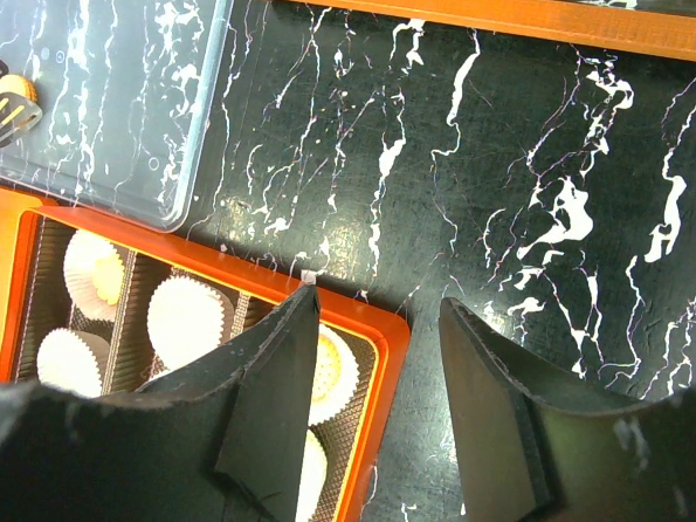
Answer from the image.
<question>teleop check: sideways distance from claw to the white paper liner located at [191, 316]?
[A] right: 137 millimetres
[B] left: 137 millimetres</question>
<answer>B</answer>
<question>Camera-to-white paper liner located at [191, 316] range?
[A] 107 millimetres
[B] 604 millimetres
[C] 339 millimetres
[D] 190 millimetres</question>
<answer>C</answer>
